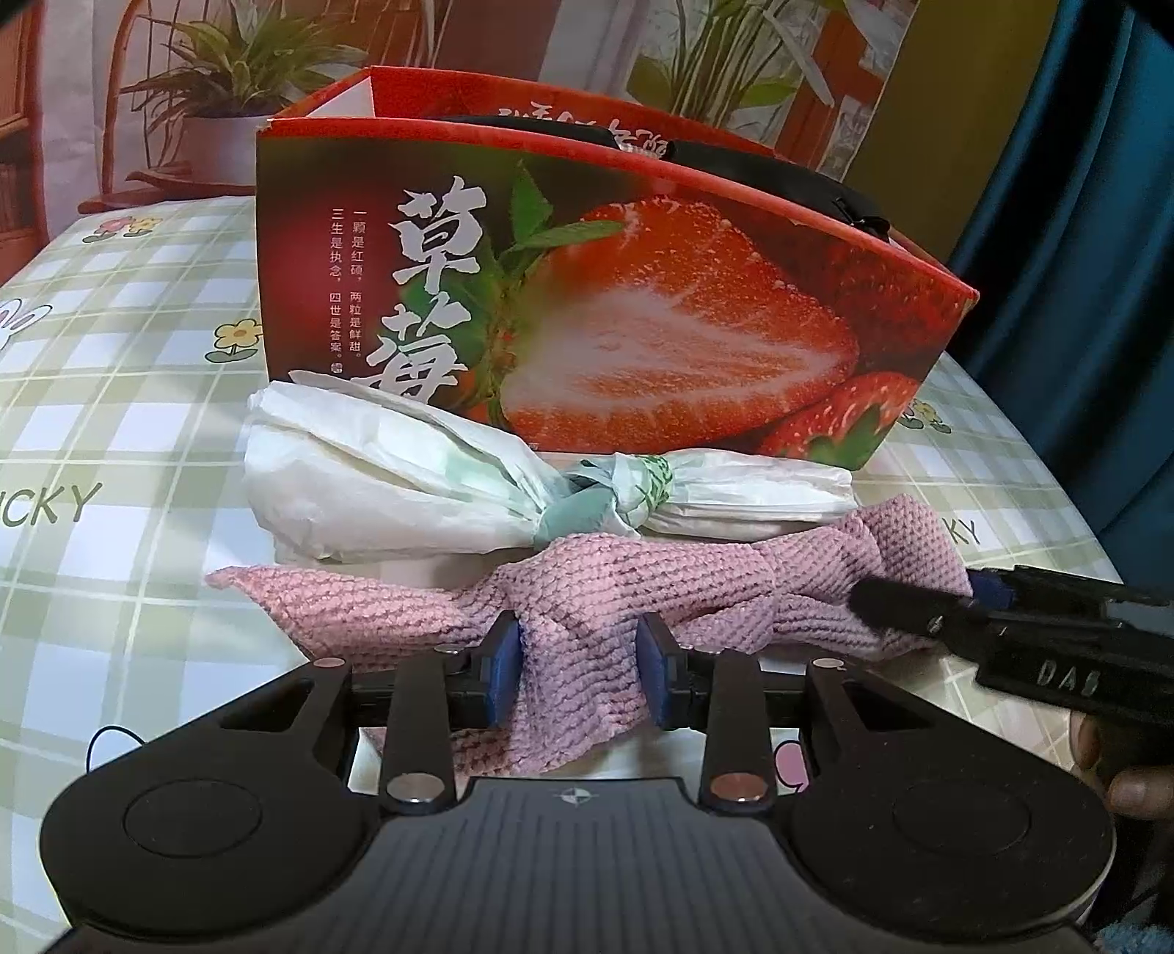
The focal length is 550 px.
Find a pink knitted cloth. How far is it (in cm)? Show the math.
Pixel: (588, 588)
Endpoints: (583, 535), (605, 741)
Size in the image = √((605 - 583)² + (741 - 535)²) = 207 px
Real size ≈ 6.0 cm
Distance from the camera = focal length · real size / size in the image = 550 · 6.0 / 207 = 15.9 cm
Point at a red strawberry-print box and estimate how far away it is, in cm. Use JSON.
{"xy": [588, 309], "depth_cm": 18.6}
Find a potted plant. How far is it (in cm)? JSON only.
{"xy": [221, 111], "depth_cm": 39.8}
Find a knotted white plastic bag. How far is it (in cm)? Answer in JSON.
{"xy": [412, 478], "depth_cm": 15.0}
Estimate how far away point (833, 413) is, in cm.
25.1
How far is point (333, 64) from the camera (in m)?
0.399
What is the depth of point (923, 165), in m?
0.545
